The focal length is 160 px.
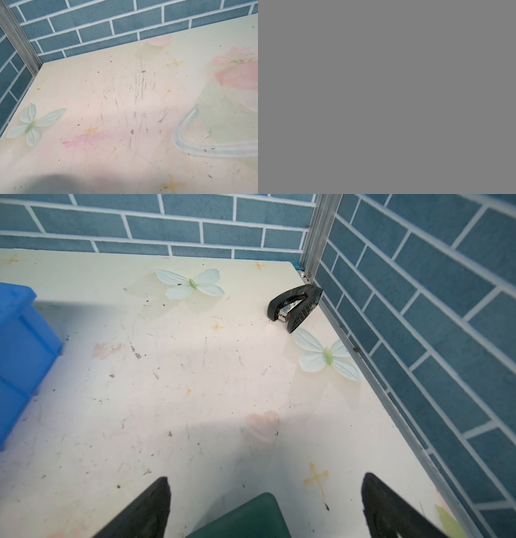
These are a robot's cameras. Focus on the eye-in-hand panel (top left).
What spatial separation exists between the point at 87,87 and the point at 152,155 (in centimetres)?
19.2

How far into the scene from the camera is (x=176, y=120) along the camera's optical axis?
236 mm

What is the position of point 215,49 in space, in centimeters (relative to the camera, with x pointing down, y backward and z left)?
(-7.9, -33.6, -15.9)

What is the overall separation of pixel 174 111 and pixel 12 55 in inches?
16.50

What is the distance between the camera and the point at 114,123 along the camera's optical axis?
9.84 inches

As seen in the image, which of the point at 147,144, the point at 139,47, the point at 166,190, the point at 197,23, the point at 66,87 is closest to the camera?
the point at 166,190

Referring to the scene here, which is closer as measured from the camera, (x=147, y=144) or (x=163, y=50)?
(x=147, y=144)

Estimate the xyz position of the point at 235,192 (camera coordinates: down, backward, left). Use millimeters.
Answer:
(88, -163, -103)

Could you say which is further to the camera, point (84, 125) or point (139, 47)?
point (139, 47)

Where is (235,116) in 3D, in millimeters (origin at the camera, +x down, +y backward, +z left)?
(25, -224, -134)

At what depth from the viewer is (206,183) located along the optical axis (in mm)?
172

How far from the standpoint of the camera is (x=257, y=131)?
0.205 meters

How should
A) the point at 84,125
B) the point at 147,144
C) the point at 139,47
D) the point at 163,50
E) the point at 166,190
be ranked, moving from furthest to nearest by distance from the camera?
the point at 139,47 > the point at 163,50 > the point at 84,125 > the point at 147,144 > the point at 166,190

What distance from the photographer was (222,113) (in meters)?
0.231

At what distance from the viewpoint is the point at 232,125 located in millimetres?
216

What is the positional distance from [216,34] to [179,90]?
17.5 cm

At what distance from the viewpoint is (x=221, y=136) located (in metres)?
0.207

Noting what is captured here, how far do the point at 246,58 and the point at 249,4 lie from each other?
0.180m

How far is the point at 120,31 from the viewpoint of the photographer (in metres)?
0.440

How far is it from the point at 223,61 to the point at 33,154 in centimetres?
34.8

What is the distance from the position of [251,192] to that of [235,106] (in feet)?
0.347

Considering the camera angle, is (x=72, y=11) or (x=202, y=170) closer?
(x=202, y=170)

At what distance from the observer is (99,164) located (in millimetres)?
205
